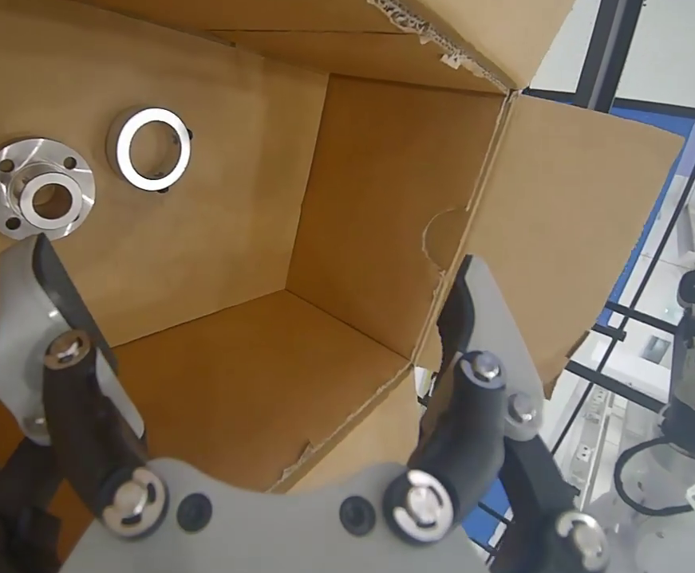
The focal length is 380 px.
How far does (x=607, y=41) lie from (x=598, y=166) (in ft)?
1.883

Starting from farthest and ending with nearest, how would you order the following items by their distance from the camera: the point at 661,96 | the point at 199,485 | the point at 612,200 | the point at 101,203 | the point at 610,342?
the point at 610,342, the point at 661,96, the point at 612,200, the point at 101,203, the point at 199,485

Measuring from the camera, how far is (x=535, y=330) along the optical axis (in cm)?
33.5

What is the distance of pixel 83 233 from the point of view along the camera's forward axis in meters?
0.193

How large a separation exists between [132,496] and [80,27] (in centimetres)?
20.5

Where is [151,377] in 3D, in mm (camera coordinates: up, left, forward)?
(-60, 127, 237)

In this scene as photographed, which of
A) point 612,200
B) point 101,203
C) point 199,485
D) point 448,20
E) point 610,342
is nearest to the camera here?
point 199,485

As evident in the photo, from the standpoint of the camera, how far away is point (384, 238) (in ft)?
1.080

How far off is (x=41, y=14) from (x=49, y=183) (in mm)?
77

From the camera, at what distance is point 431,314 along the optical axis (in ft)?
1.075

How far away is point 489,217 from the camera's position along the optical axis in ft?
0.974

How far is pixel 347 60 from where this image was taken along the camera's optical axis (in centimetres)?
22.9

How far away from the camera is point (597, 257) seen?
0.304 metres

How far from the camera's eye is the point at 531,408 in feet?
0.299

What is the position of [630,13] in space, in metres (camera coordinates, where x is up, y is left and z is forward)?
(0.572, -0.603, 0.810)

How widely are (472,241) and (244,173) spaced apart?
0.593 feet

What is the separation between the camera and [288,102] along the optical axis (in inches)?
11.35

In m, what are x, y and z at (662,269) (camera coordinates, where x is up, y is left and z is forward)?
(0.115, -2.063, 2.788)

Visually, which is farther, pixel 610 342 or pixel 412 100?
pixel 610 342

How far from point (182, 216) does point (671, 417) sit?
1.461 feet

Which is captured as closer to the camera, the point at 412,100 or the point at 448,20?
the point at 448,20

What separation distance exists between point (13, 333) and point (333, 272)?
0.972ft
